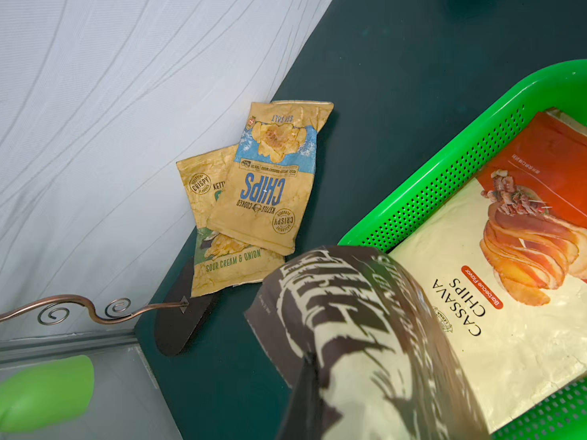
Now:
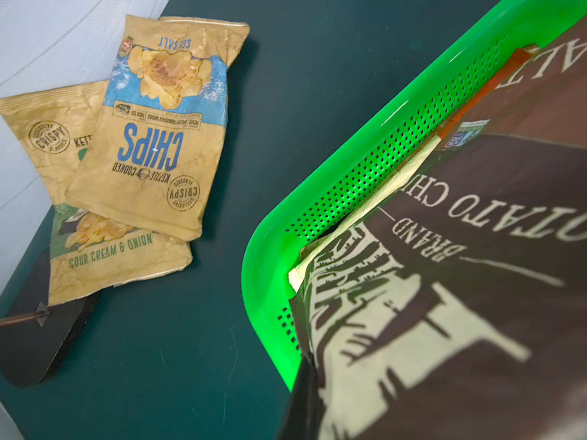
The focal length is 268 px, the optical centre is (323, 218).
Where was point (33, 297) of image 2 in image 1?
[179, 292]
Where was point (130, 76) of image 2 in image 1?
[252, 142]
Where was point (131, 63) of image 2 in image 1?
[253, 133]
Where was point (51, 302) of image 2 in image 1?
[192, 295]
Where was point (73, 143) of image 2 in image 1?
[212, 187]
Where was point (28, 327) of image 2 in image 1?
[175, 312]
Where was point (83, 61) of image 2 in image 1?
[224, 133]
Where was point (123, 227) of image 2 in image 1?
[241, 244]
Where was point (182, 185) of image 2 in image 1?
[283, 216]
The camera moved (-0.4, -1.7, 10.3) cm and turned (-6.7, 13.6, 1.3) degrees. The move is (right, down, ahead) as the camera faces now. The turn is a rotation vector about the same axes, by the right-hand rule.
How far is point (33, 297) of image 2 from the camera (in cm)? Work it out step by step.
Match in image 1: (179, 292)
Lens distortion: small
Corrected for the turn = (179, 292) rotated by (6.7, -13.6, -1.3) degrees = (91, 274)
Disparity in x = 91 - 33 = 58 px
Pixels from centre = 91 - 323 = -232 px
Depth = (focal length * move right - pixels from centre * move ahead) / disparity = (268 * (-0.4) - (-232) * 10.3) / 58 = (-107.2 - (-2389.6)) / 58 = 2282.4 / 58 = 39.4 cm
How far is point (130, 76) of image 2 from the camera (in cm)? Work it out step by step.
Match in image 1: (252, 142)
Lens distortion: small, but non-square pixels can throw off triangulation
Estimated depth ≈ 35.8 cm
